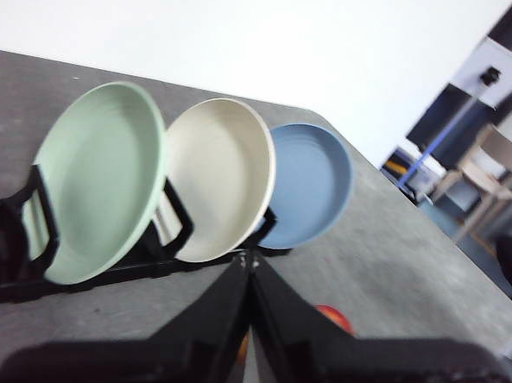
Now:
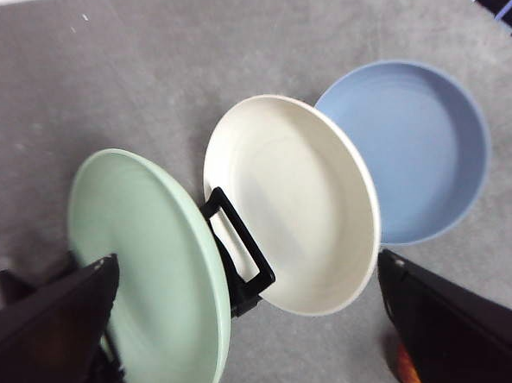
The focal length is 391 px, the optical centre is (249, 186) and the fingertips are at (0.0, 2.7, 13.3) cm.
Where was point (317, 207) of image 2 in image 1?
[233, 187]
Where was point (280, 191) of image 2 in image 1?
[208, 177]
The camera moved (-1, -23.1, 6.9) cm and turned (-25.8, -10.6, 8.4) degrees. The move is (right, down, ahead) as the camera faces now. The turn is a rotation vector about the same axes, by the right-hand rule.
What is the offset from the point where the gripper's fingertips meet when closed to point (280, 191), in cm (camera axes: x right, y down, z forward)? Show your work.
In image 1: (208, 177)
Lens distortion: small
With the camera's turn undone = (208, 177) rotated by (25.8, 10.6, -8.4) degrees = (266, -12)
Shift in y = -12 - 191 = -203 px
Pixels from centre = -12 - 186 = -198 px
Depth = (focal length × move down - pixels from centre × move ahead) / shift = (391 × (-23.1) - (-198) × 6.9) / (-203) = (-9032.1 - (-1366.2)) / (-203) = -7665.9 / (-203) = 37.8 cm
Right of the camera = (x - centre x) × depth / focal length = (280 - 249) × 37.8 / 391 = 3.0 cm
Down from the camera = (y - centre y) × depth / focal length = (191 - 186) × 37.8 / 391 = 0.5 cm
Offset = (right, down, depth) - fingertips = (3.0, 0.5, 37.8) - (0.0, 2.7, 13.3) = (3.0, -2.2, 24.5) cm
Between the fingers? no
